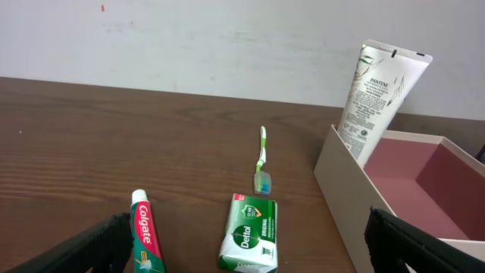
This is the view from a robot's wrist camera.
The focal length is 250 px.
Which side of the frame, right or left, would you cut away to lose the green soap packet @ (248, 254) while keeping the toothpaste tube @ (147, 252)?
Answer: right
If the image were rotated 180 degrees, which side of the toothpaste tube @ (147, 252) would the green soap packet @ (248, 254) be on, left or right?
Answer: left
